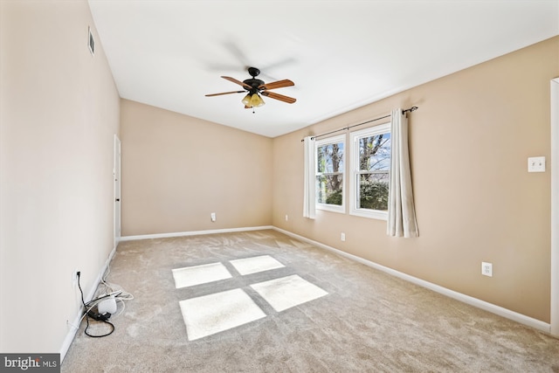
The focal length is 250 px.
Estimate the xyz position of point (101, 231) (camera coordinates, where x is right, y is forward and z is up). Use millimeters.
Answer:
(-2308, 3234, -578)

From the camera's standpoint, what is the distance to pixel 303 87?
11.4 ft

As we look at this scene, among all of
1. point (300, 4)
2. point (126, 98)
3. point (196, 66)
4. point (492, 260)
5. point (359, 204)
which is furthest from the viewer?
point (126, 98)

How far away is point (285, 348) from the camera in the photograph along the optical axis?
1.82 metres

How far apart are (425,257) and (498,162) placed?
126 cm

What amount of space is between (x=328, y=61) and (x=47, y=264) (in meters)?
2.96

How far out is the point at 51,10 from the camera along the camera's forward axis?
1600 mm

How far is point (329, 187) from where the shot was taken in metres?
4.64

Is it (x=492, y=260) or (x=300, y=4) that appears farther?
(x=492, y=260)

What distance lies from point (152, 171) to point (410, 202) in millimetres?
4862

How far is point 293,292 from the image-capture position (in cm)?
277

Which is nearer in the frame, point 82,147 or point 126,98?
point 82,147

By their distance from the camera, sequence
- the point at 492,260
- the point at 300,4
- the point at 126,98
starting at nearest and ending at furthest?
the point at 300,4 < the point at 492,260 < the point at 126,98

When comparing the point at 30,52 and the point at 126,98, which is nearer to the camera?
the point at 30,52

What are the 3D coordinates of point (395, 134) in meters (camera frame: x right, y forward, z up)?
(1.46, 3.13, 0.66)

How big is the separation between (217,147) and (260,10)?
407 centimetres

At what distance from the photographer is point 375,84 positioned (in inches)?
122

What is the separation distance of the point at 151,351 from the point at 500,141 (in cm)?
339

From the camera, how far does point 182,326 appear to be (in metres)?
2.09

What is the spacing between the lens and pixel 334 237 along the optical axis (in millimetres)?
4371

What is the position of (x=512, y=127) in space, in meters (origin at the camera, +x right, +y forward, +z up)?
(2.08, 2.22, 0.52)

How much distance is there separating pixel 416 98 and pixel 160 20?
296 centimetres

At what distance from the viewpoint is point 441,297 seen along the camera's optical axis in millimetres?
2658
